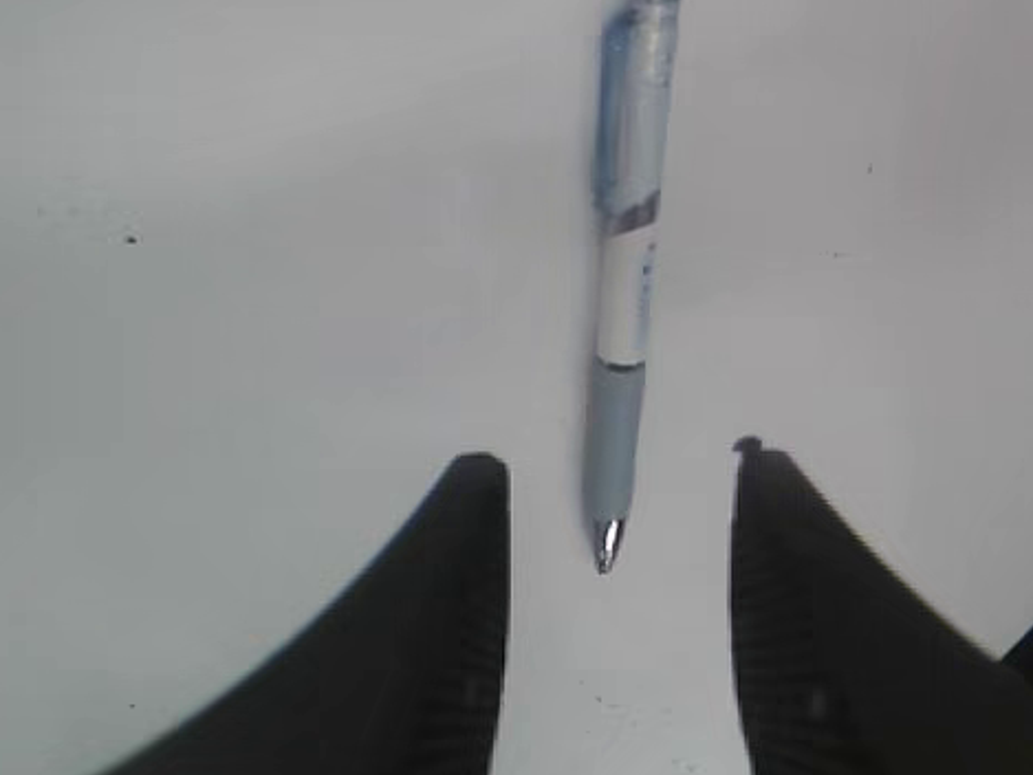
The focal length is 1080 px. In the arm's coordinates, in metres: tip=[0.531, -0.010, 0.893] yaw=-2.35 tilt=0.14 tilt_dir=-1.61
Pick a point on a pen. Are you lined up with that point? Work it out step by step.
Pen: at (637, 40)
Where the gripper would land: (554, 230)
Error right in the image ≈ 0.017 m
Error up in the image ≈ 0.043 m
Image right, in the arm's axes = (cos(yaw), sin(yaw)) = (cos(-2.35), sin(-2.35)) = (-0.703, -0.711)
Image up, in the arm's axes = (-sin(yaw), cos(yaw)) = (0.711, -0.703)
Move = error right * image right + error up * image up = 0.017 * (-0.703, -0.711) + 0.043 * (0.711, -0.703) = (0.019, -0.042) m
New position = tip + move = (0.531, -0.010) + (0.019, -0.042) = (0.550, -0.052) m
Distance to move = sqrt(0.019^2 + (-0.042)^2) = 0.046 m
Lined up (within 0.02 m)? 0.046 >= 0.02, so no
